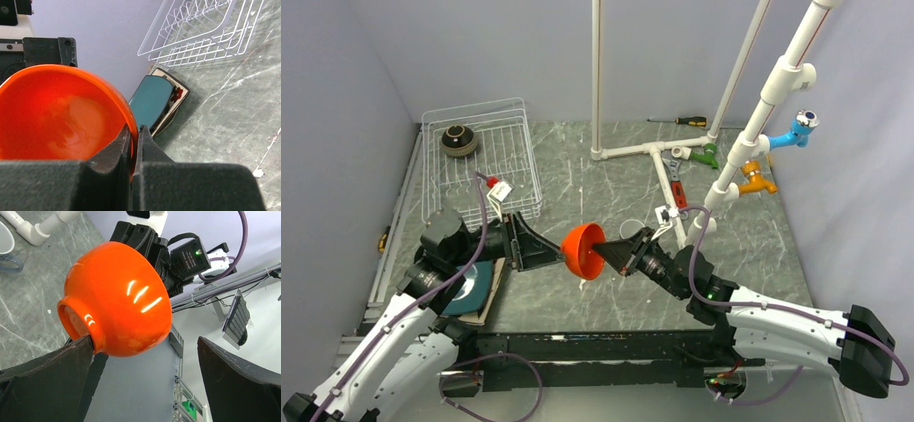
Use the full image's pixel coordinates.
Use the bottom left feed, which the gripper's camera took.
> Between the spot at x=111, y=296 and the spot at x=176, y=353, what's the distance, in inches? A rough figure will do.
34 in or so.
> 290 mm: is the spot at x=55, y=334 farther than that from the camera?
yes
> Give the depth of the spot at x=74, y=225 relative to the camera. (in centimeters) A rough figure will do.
62 cm or so.
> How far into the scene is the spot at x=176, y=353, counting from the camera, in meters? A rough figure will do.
It's roughly 0.96 m from the lens.
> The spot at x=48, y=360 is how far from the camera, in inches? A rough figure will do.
It's about 4 in away.
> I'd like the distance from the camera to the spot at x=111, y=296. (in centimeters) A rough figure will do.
I'd say 14 cm.
